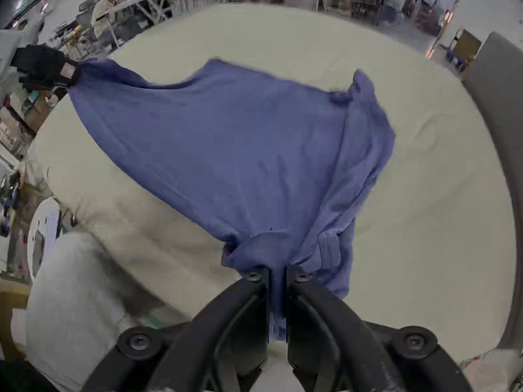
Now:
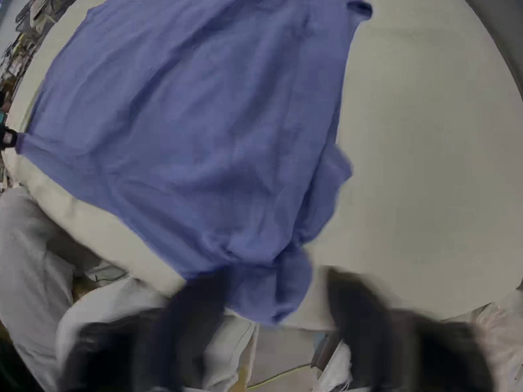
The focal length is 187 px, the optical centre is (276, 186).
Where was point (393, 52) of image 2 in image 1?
[433, 222]
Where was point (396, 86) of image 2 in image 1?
[429, 244]
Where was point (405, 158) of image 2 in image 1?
[425, 284]
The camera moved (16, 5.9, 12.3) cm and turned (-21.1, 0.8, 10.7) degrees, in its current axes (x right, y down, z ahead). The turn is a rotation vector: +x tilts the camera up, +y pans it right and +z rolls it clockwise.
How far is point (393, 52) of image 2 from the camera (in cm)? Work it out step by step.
Same point in image 1: (433, 222)
Lens distortion: too large to triangulate
Depth by eye ≈ 14.1 cm
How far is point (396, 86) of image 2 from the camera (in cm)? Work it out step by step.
Same point in image 1: (429, 244)
Lens distortion: too large to triangulate
Depth by eye ≈ 15.2 cm
